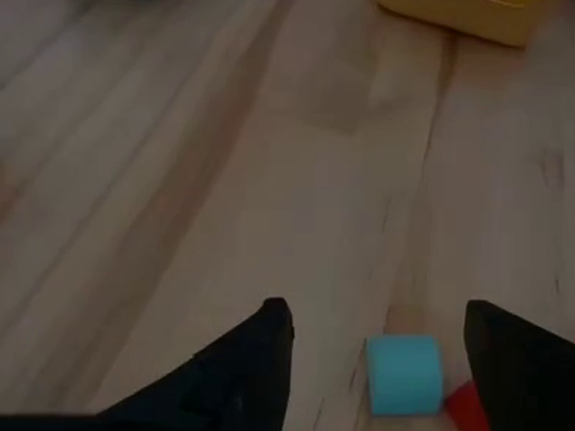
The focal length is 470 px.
Input: What move in the plane perpendicular to the gripper's axis makes the tool tip face the red block at pixel (469,417) head-on?
Output: Right by 0.04 m / down by 0.08 m
Input: Which way and how far, horizontally and vertically, to line the fingers up with the light blue block at pixel (401,373)?
Output: Right by 0.01 m / down by 0.06 m
Input: What's the distance from my viewpoint to the red block at pixel (469,417)?
Output: 0.19 m
Input: How far forward until the jaws are level with the light blue block at pixel (401,373)?
Output: 0.07 m
